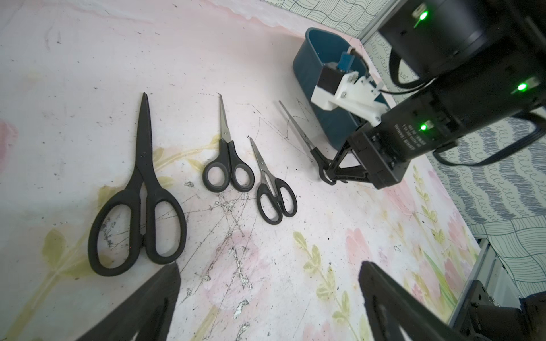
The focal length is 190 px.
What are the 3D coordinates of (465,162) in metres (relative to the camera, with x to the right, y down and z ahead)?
(0.578, -0.009, 0.565)

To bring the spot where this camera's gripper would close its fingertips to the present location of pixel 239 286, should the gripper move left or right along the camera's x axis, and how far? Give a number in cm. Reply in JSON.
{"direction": "left", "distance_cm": 3.1}

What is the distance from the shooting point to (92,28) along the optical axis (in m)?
0.225

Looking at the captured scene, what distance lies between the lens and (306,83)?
37.1 cm

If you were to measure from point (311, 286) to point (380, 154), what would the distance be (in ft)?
0.542

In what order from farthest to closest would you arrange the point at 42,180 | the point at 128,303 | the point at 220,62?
the point at 220,62 → the point at 42,180 → the point at 128,303

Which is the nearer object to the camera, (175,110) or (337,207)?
(175,110)

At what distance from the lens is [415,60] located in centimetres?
15.9

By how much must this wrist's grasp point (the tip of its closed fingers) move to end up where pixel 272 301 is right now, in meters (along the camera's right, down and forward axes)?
(0.004, 0.086, 0.111)

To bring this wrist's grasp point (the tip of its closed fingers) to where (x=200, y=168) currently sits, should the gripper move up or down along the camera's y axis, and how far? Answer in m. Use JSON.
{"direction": "up", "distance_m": 0.047}

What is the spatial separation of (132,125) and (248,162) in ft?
0.444

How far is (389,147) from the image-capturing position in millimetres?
206

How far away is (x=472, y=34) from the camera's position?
0.444 feet

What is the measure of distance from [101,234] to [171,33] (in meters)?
0.264

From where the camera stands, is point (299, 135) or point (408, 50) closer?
point (408, 50)

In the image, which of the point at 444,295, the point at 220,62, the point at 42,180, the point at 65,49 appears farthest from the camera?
the point at 444,295

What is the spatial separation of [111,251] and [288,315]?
0.181m

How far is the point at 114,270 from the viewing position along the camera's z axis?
14.9 cm

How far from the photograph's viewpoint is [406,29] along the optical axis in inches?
5.90

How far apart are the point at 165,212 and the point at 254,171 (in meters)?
0.114

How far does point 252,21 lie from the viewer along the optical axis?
1.300ft

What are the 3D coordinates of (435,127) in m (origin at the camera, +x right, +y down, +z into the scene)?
(0.150, -0.033, 0.173)

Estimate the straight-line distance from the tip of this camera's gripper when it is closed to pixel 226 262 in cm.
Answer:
12.0

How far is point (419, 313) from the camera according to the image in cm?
6.4

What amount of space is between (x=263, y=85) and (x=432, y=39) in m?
0.237

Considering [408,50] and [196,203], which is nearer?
[408,50]

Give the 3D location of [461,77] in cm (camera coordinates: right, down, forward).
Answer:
(15.8, -6.8, 15.6)
